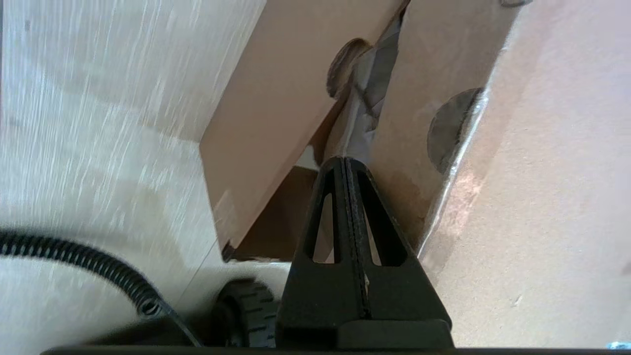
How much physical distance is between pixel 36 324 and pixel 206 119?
352 mm

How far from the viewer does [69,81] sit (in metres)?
0.23

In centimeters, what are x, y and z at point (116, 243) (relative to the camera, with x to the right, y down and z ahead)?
(-22.4, 7.1, 35.8)

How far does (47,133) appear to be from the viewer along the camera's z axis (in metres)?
0.24

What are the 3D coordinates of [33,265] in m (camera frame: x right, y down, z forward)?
(-0.290, 0.087, 0.327)

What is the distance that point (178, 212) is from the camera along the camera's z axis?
36.6cm

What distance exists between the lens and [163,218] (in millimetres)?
362

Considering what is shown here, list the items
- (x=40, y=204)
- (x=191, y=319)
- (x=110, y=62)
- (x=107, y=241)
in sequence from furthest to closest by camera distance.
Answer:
(x=191, y=319), (x=107, y=241), (x=40, y=204), (x=110, y=62)

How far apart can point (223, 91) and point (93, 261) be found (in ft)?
0.69

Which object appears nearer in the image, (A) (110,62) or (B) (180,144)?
(A) (110,62)

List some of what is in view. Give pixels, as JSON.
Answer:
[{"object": "box wall", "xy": [266, 113]}]

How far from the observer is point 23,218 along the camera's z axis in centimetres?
28.6

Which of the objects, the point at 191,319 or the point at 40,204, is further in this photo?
the point at 191,319

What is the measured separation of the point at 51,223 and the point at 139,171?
3.79 inches

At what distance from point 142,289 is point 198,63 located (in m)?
0.23

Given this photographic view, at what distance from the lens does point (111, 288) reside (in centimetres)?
40.8

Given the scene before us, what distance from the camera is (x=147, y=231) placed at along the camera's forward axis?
1.201ft

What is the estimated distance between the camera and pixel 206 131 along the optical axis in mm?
299
